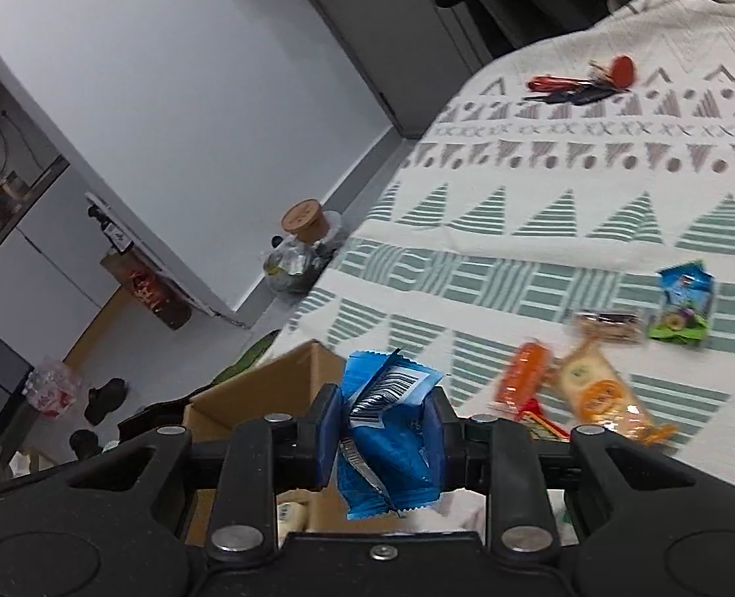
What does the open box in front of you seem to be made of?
Brown cardboard
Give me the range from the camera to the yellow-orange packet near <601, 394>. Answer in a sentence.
The z-distance from the camera to the yellow-orange packet near <601, 394> is 277 mm.
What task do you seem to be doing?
Moving snack packets, perhaps into a box
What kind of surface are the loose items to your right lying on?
A patterned cloth cover
